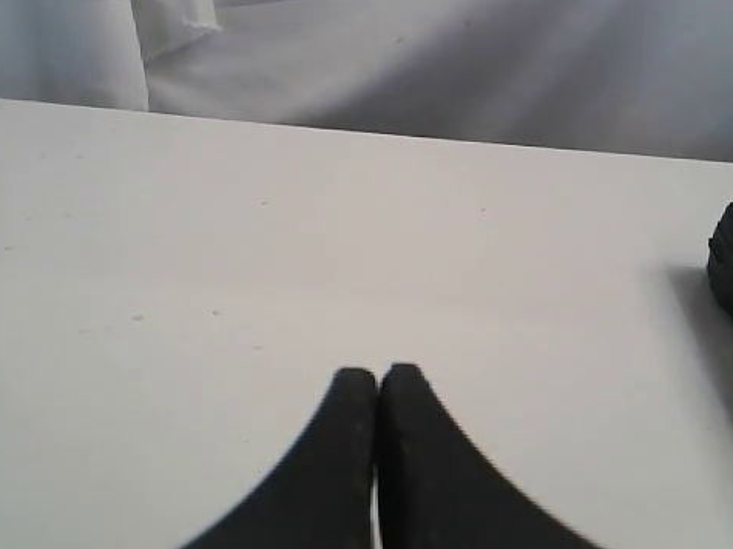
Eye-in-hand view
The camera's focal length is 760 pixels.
Need depth of the surface at (534, 287) from the camera. A rough figure will do.
0.49 m.
hey which is further back, the surface at (712, 312) or the surface at (420, 148)
The surface at (420, 148).
What distance separates the surface at (104, 190) from the camera? A rough figure will do.
0.56 m.
Compute the depth of the surface at (690, 364) in camera coordinates. A rough figure will do.
0.44 m.
